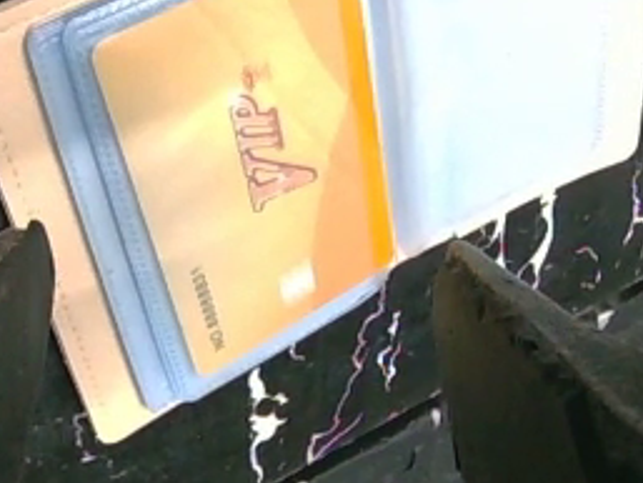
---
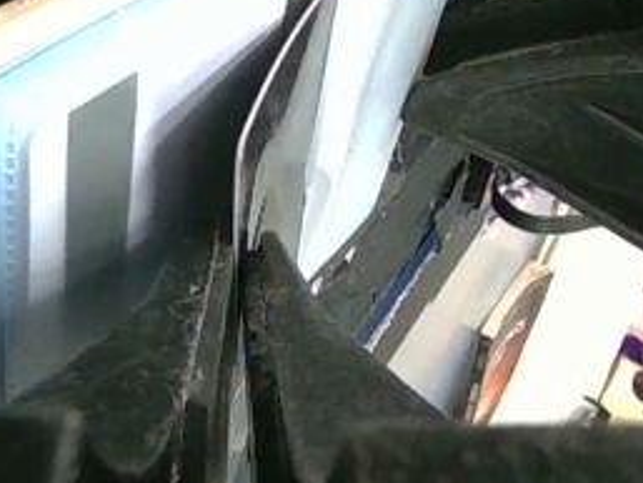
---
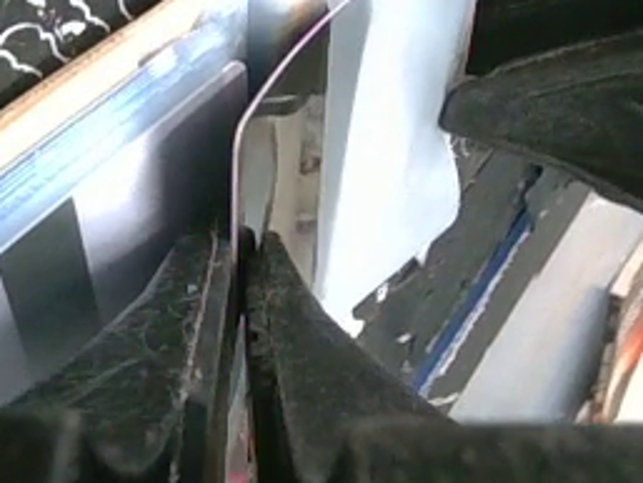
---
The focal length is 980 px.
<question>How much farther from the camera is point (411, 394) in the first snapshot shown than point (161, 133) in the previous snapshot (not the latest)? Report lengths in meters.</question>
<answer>0.159 metres</answer>
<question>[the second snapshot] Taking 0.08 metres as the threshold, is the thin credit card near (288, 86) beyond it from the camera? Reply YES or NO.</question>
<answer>YES</answer>
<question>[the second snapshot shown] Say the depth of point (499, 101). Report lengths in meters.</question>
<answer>approximately 0.213 metres</answer>
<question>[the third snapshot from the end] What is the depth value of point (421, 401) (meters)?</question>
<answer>approximately 0.295 metres</answer>
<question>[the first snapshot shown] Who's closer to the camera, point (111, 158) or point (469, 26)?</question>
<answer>point (111, 158)</answer>
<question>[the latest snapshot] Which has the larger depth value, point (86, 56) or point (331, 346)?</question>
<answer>point (86, 56)</answer>
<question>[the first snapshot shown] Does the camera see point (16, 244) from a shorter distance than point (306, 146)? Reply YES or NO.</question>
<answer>YES</answer>
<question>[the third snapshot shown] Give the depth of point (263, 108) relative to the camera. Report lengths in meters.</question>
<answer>approximately 0.149 metres</answer>
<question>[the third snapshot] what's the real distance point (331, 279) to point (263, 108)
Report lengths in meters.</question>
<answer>approximately 0.064 metres</answer>
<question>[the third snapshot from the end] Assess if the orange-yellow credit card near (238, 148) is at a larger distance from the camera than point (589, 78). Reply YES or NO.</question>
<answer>NO</answer>
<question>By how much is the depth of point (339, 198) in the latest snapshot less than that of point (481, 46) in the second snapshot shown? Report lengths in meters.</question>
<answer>0.033 metres</answer>
